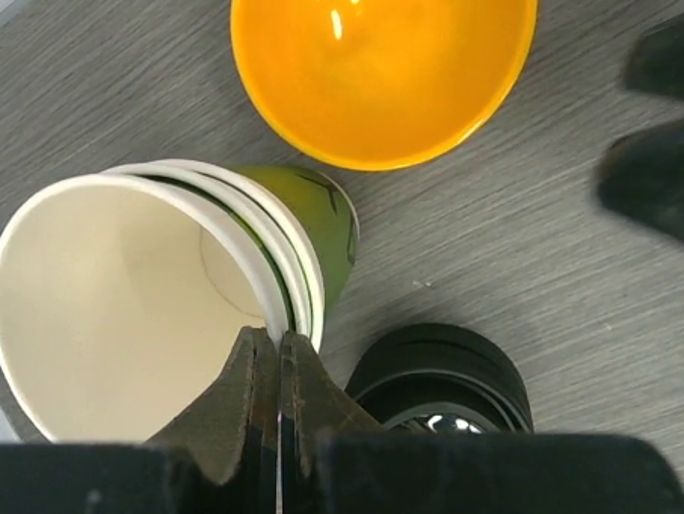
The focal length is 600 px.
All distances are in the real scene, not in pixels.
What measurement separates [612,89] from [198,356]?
203mm

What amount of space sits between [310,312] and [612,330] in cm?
17.4

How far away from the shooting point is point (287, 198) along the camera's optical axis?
196 mm

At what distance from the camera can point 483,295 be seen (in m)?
0.289

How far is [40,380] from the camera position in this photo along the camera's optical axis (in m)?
0.169

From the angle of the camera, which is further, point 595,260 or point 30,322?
point 595,260

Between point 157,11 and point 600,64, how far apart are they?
0.685 feet

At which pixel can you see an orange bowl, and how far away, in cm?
(387, 23), 25.6 cm

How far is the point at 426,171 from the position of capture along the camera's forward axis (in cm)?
28.3

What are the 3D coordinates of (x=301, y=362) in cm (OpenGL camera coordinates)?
(-0.8, -2.1, -11.7)

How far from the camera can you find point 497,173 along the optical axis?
0.909 ft

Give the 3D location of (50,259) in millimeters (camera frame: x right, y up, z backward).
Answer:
(-86, -1, -167)

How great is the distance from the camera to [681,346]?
0.276 metres

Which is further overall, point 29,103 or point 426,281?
point 29,103

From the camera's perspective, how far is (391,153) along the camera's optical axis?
231mm

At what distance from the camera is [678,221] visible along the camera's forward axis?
3.99 inches

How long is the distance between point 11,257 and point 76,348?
3.9 centimetres

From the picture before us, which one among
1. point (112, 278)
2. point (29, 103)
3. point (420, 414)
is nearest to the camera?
point (112, 278)
